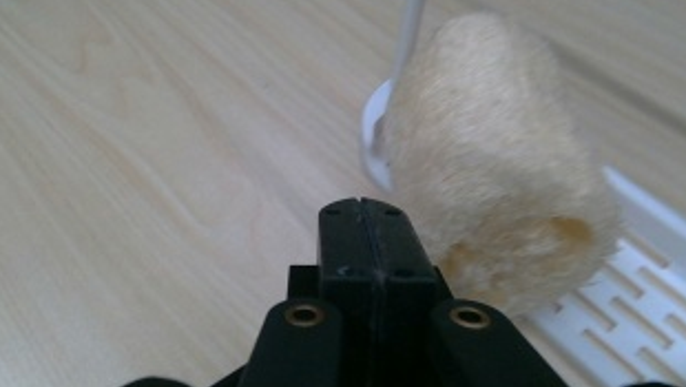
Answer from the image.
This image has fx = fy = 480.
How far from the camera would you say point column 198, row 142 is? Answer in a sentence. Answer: The z-distance from the camera to point column 198, row 142 is 21.1cm.
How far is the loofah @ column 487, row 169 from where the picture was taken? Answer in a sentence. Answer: The distance between the lens and the loofah @ column 487, row 169 is 13.5cm.
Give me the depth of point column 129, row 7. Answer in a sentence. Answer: From the lens, point column 129, row 7 is about 25.9cm away.
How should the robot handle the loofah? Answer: Close the jaws around its body with a gentle but steady grip, since it looks light and fibrous and may squash if squeezed hard.
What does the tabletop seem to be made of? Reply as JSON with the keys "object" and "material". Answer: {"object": "tabletop", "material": "wood or wood-look laminate"}
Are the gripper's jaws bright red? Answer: No, the gripper's jaws are black.
